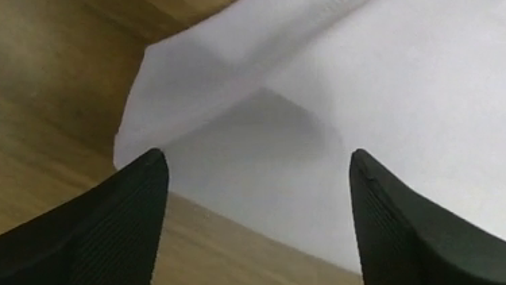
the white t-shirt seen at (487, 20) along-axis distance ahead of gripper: 5 cm
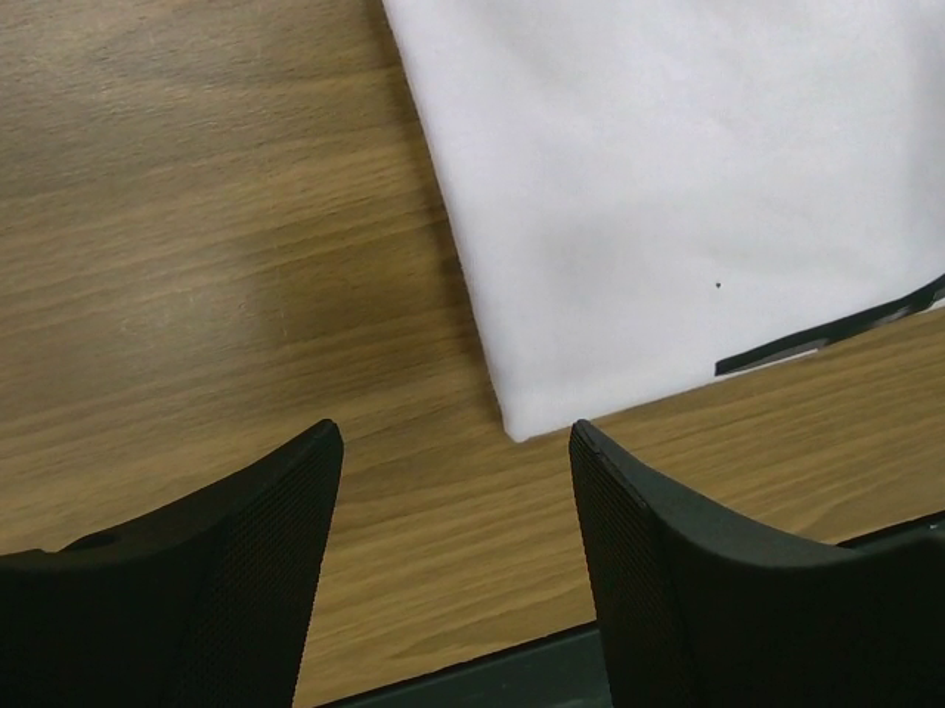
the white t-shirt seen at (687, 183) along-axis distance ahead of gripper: 6 cm
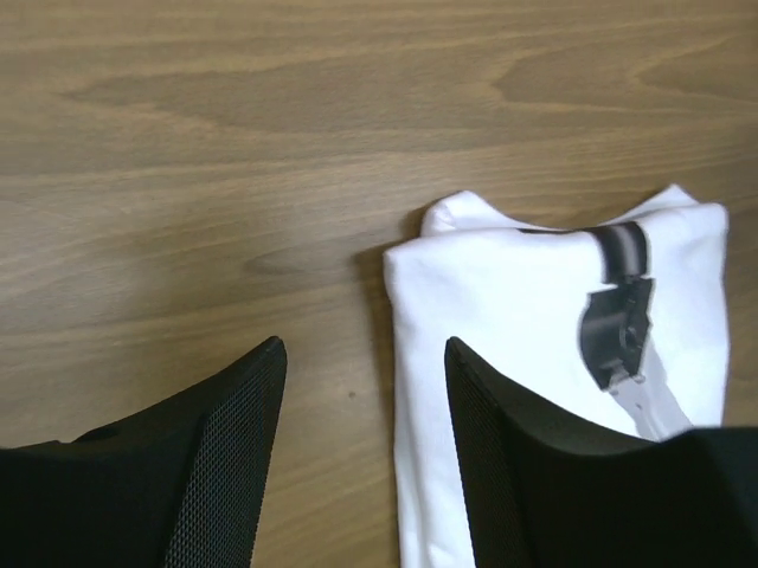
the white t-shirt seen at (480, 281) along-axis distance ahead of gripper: 6 cm
